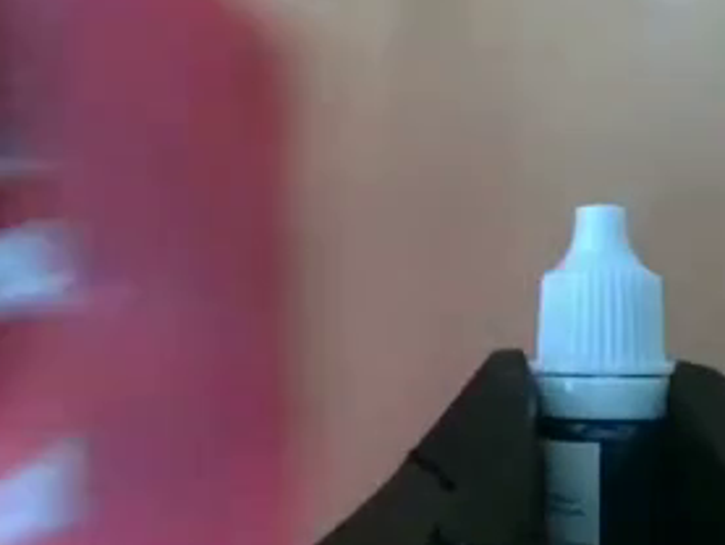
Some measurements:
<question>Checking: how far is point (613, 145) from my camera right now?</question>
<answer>Maybe 0.137 metres.</answer>
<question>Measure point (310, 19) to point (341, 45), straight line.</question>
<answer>I'd say 0.008 metres.</answer>
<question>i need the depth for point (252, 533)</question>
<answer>That's 0.161 metres.</answer>
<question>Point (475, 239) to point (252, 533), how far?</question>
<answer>Estimated: 0.067 metres.</answer>
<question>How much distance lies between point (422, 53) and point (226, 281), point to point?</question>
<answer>It comes to 0.054 metres.</answer>
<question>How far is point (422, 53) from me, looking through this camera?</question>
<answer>Roughly 0.149 metres from the viewpoint.</answer>
